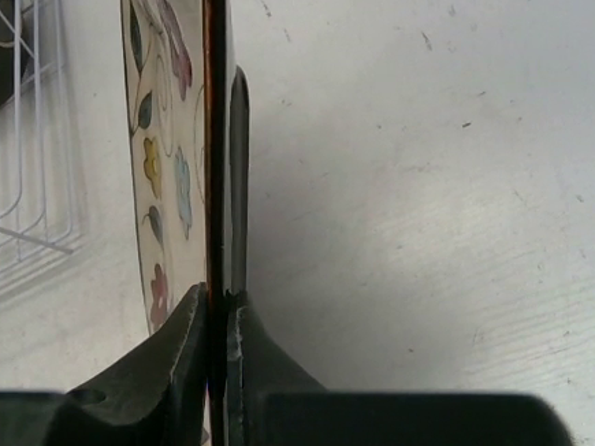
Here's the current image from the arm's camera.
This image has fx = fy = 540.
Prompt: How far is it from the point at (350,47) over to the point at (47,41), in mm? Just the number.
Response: 323

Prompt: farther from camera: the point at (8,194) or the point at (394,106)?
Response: point at (8,194)

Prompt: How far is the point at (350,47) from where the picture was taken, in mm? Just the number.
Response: 375

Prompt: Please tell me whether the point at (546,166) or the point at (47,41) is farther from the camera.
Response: point at (47,41)

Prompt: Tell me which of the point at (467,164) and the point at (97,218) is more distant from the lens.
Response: point at (97,218)

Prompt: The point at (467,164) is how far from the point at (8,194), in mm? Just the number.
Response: 380

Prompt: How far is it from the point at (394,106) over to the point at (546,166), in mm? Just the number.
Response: 95

